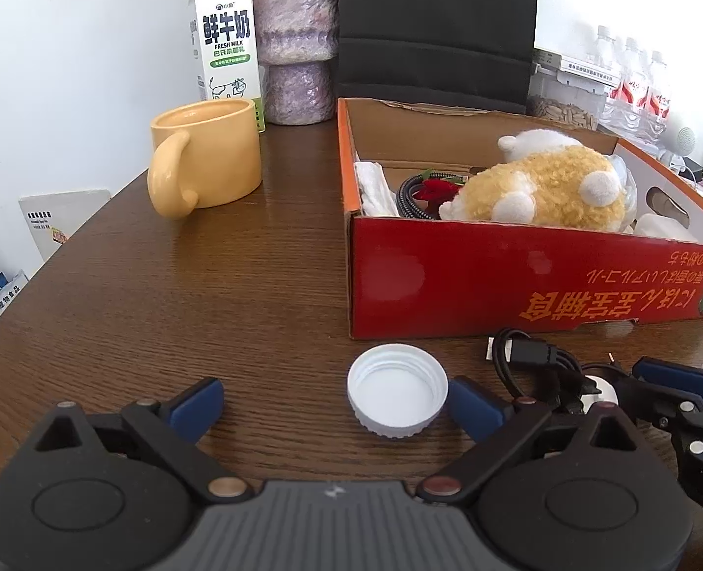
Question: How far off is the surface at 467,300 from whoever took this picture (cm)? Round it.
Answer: 16 cm.

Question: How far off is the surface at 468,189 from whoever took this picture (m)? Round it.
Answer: It's roughly 0.18 m from the lens.

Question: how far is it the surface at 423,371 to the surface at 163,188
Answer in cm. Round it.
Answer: 21 cm or so.

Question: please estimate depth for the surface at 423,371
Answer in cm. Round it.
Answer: It's about 15 cm away.

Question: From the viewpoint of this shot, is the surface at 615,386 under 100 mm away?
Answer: Nope

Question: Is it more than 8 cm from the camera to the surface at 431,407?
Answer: Yep

